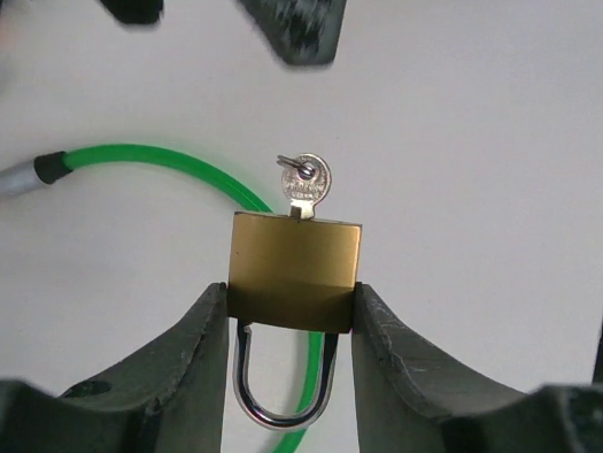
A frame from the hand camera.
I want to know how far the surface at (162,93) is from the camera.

Approximately 34.6 cm

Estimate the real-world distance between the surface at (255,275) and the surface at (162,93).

Approximately 24.7 cm

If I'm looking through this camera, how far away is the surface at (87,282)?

Approximately 37.0 cm

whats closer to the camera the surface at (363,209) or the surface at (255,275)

The surface at (255,275)

